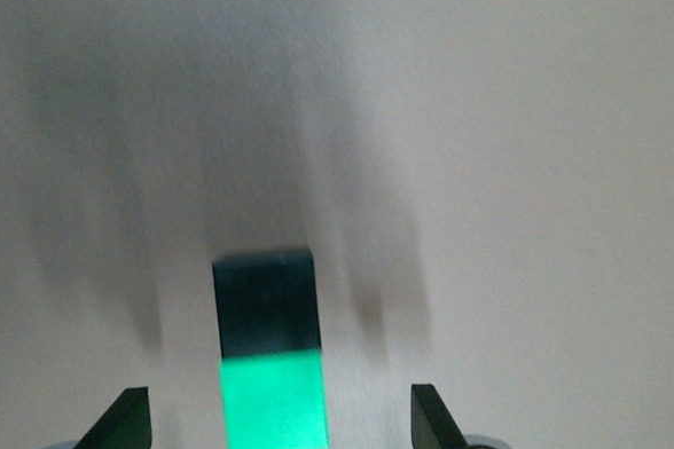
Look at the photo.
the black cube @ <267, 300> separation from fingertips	4.5 centimetres.
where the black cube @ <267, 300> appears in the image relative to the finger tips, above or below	Above.
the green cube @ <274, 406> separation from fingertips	2.4 centimetres.
